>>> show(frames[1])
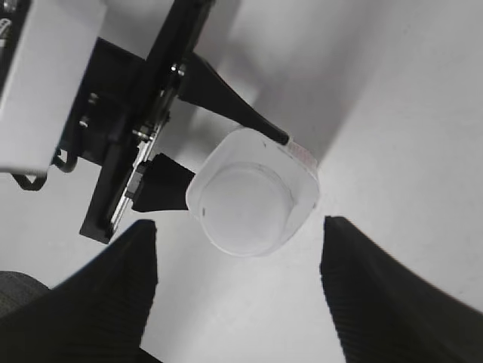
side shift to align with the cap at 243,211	0.002 m to the right
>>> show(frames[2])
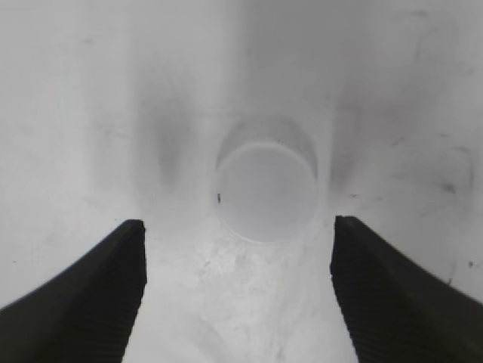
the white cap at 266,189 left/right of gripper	Right
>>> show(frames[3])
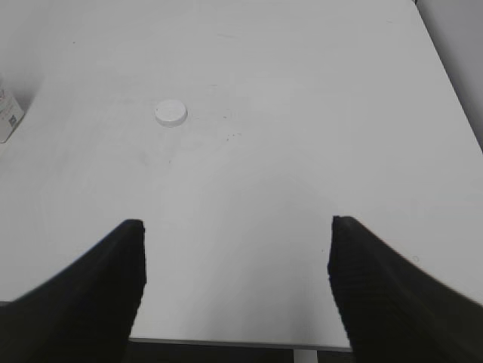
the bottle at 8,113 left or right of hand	Left
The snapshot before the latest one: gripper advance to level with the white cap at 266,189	0.027 m
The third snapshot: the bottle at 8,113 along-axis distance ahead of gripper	0.334 m
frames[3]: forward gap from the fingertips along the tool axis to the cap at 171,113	0.362 m
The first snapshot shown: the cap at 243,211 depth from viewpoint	0.153 m
